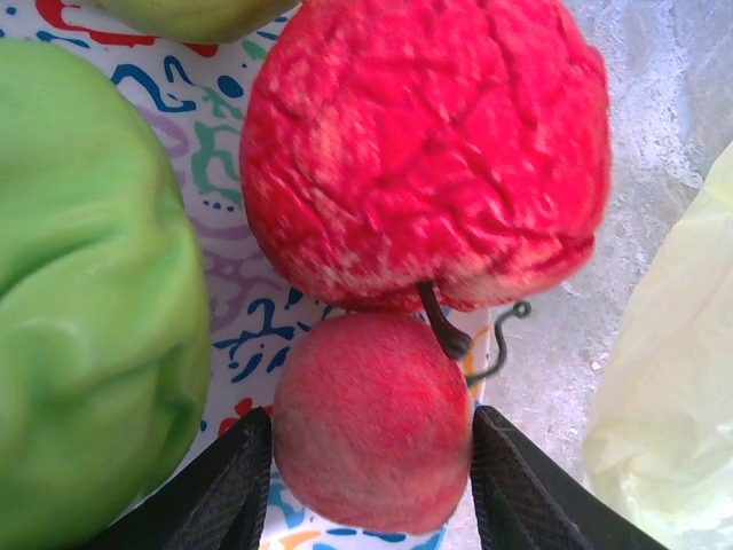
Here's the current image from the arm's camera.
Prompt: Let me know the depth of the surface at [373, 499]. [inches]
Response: 3.0 inches

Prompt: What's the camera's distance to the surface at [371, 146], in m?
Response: 0.060 meters

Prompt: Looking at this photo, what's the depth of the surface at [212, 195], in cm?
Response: 10.3 centimeters

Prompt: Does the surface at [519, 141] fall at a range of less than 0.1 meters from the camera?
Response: Yes

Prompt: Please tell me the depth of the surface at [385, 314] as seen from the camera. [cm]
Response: 9.0 centimeters

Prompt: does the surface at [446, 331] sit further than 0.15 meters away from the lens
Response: No

